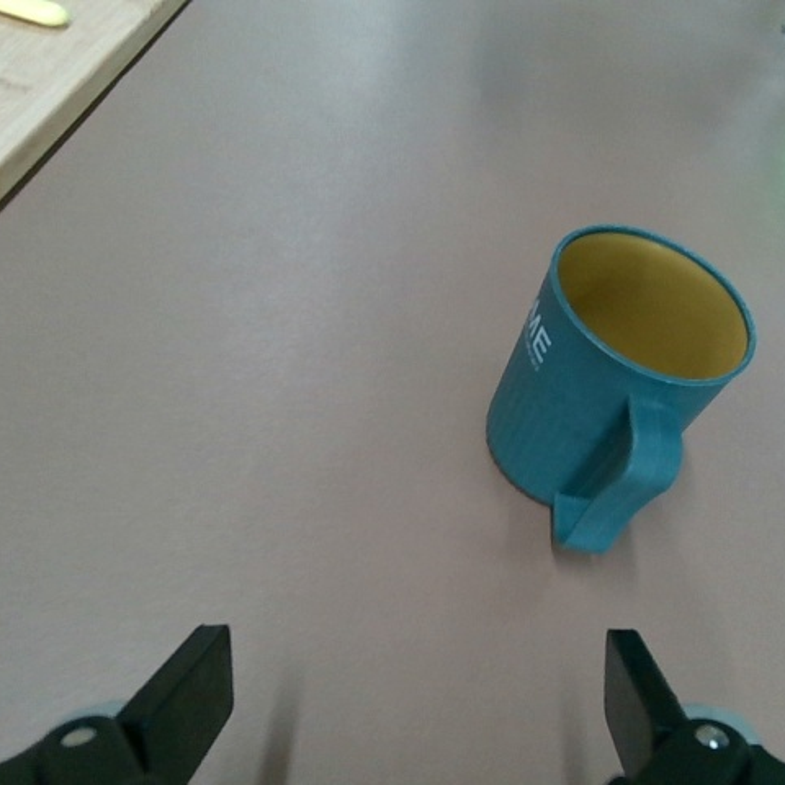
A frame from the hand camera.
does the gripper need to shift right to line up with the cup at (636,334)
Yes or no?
yes
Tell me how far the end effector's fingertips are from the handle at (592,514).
approx. 8.7 centimetres
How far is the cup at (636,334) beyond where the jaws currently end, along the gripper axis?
approx. 12.0 centimetres
